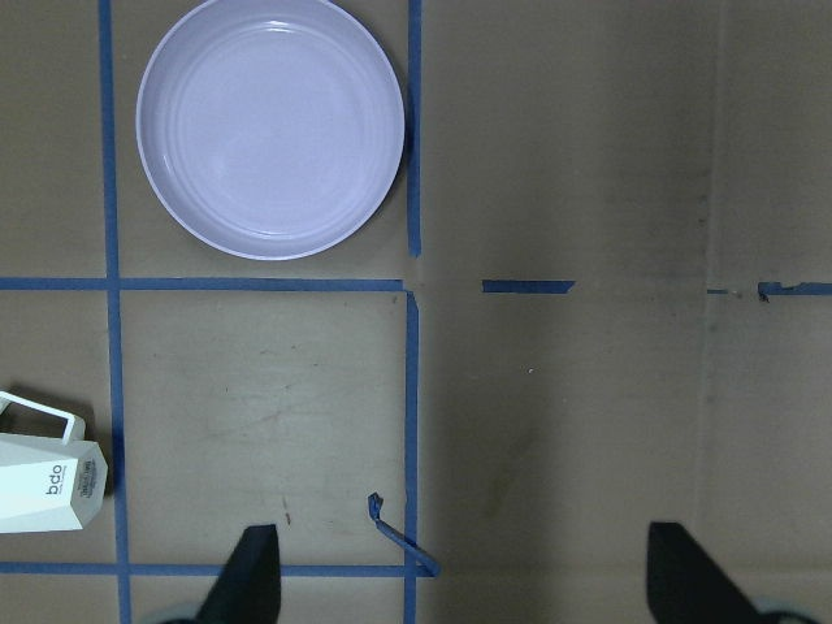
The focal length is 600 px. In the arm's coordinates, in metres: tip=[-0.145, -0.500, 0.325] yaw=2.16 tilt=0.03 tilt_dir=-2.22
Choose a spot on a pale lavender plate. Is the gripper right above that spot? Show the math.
Pale lavender plate: pixel (269, 126)
Spot straight below the gripper: (438, 352)
Offset right in the image: about -0.129 m
Offset up in the image: about 0.179 m
Image right, in the arm's axes = (cos(yaw), sin(yaw)) = (cos(2.16), sin(2.16)) = (-0.556, 0.831)
Image up, in the arm's axes = (-sin(yaw), cos(yaw)) = (-0.831, -0.556)
Move = offset right * image right + offset up * image up = -0.129 * (-0.556, 0.831) + 0.179 * (-0.831, -0.556) = (-0.077, -0.207) m
Goal = tip + move = (-0.145, -0.500) + (-0.077, -0.207) = (-0.222, -0.707) m
Distance to move = sqrt((-0.077)^2 + (-0.207)^2) = 0.221 m
Lined up (within 0.02 m)? 0.221 >= 0.02, so no
